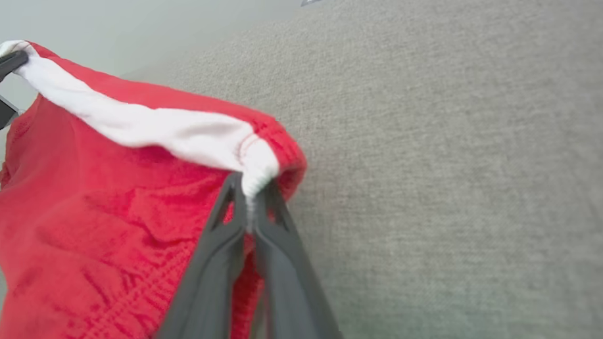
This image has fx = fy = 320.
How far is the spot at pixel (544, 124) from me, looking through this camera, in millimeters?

127

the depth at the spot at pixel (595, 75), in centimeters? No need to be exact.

13

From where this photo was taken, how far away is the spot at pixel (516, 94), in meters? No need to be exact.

0.14

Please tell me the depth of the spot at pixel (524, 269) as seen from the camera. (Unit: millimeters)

102

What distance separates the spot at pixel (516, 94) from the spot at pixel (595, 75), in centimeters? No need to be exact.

3

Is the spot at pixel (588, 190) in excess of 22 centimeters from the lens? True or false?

false

